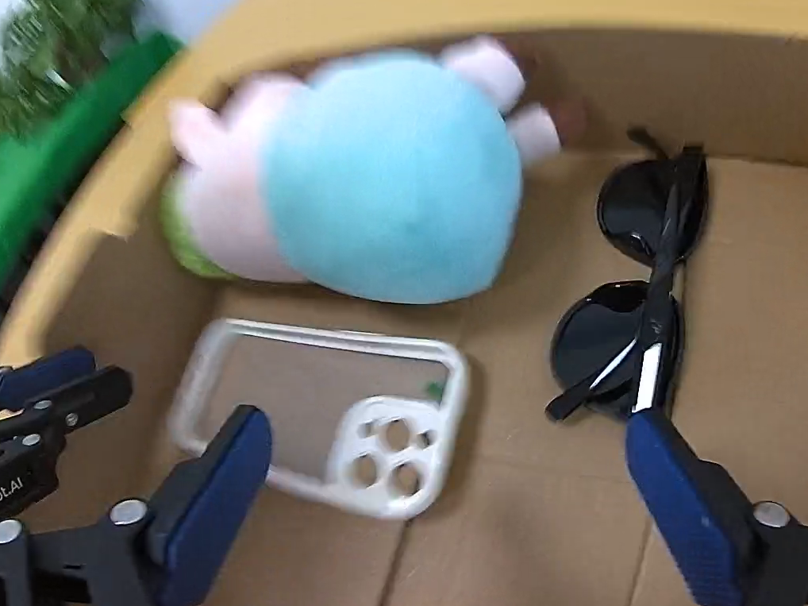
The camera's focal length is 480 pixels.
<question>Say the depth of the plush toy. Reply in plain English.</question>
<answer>The camera sees the plush toy at a depth of 16.3cm.</answer>
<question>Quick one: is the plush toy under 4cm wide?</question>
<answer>No.</answer>
